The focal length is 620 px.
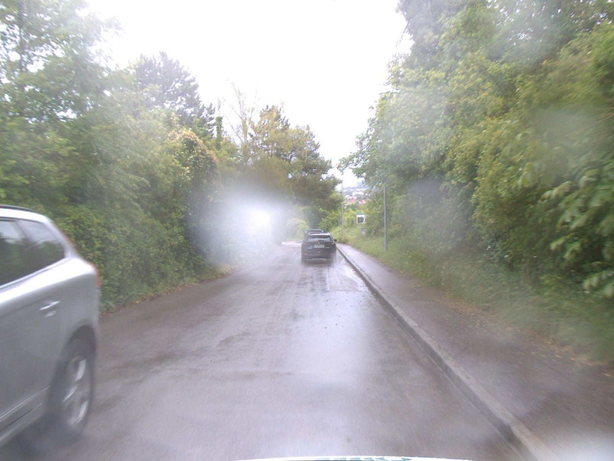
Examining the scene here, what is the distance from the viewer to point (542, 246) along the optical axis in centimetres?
867

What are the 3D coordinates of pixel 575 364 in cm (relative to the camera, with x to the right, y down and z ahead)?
(284, 135, 647)

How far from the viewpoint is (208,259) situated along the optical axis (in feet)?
61.8

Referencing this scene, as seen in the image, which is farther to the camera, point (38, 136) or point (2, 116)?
point (38, 136)

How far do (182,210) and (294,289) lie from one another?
3.78 m

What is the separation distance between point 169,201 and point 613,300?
1243cm

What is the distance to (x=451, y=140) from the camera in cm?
1140

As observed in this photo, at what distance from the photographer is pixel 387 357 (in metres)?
7.97

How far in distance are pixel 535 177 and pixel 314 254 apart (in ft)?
72.9

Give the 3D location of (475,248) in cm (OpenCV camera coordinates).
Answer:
(357, 36, 1301)

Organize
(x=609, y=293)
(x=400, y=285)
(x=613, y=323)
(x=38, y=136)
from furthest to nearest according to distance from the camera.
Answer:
(x=400, y=285) > (x=38, y=136) > (x=609, y=293) > (x=613, y=323)

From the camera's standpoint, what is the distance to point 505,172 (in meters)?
8.71

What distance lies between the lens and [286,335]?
9.57 m

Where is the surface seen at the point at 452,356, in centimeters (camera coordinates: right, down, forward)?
(171, 142, 724)

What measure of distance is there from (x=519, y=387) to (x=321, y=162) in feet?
179

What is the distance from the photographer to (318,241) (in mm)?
29861

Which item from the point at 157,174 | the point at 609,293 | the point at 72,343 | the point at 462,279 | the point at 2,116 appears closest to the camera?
the point at 72,343

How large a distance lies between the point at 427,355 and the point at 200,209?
12.3 m

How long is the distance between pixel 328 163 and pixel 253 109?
20958 mm

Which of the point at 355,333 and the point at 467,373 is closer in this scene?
the point at 467,373

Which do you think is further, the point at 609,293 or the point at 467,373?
the point at 609,293

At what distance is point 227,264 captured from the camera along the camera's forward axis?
23.0 metres

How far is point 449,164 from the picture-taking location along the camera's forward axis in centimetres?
1071
